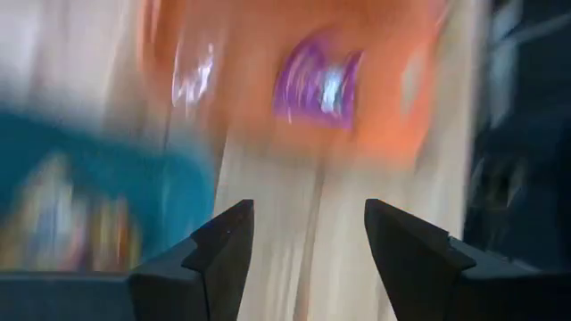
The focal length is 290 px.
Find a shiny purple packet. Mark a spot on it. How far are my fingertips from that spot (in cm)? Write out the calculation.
Where the fingertips would meet: pixel (314, 213), depth ≈ 11.0 cm
Shiny purple packet: pixel (314, 94), depth ≈ 24.9 cm
Ahead = object depth − fingertip depth = 24.9 − 11.0 = 13.9 cm
Right of the fingertips ≈ 1.3 cm
Down from the fingertips ≈ -7.8 cm
Distance = √(ahead² + right² + down²) = √(13.9² + 1.3² + (-7.8)²) = 16.0 cm
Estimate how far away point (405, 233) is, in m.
0.08
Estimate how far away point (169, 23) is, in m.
0.21
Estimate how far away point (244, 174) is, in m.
0.23
